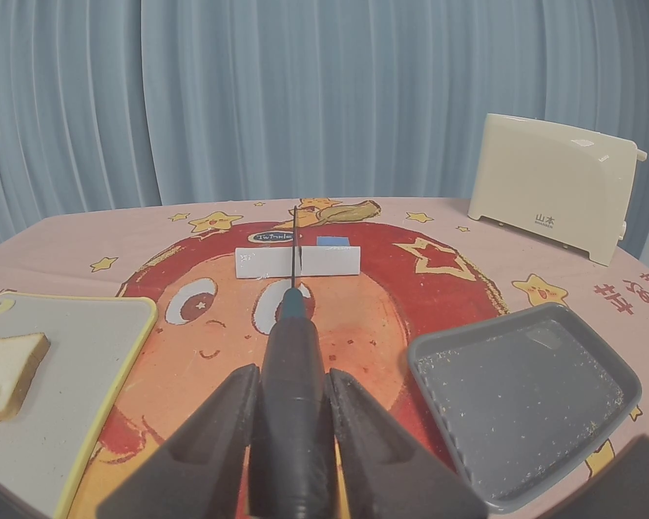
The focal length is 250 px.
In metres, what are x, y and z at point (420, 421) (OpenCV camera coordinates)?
(0.052, 0.085, 0.119)

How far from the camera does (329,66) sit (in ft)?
2.352

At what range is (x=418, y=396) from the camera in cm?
13.3

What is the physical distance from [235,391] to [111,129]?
45.96 inches

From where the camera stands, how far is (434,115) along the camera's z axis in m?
0.807

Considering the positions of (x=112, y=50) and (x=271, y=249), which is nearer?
(x=271, y=249)

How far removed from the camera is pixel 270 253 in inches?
9.06

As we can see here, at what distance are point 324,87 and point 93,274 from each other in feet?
2.772

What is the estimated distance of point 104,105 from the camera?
661 mm

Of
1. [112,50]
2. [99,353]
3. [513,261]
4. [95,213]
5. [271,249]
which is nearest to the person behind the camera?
[99,353]

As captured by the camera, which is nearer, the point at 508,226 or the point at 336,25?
the point at 508,226

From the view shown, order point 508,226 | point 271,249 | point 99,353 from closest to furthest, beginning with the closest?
point 99,353, point 271,249, point 508,226

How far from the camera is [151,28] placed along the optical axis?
1.789 feet

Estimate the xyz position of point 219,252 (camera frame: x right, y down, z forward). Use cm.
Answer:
(-11.9, -0.7, 27.6)

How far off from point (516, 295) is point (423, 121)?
32.30 inches

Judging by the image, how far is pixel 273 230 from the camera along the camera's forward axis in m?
0.330

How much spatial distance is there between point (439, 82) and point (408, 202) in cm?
66.7

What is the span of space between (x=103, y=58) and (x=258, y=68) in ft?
2.128

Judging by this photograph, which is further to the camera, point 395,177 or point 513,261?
point 395,177

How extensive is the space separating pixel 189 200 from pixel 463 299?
99.9cm

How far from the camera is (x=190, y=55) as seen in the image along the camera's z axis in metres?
0.642

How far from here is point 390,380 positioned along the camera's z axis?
143mm

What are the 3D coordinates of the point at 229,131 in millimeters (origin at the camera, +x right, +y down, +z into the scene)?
(-346, -473, 827)
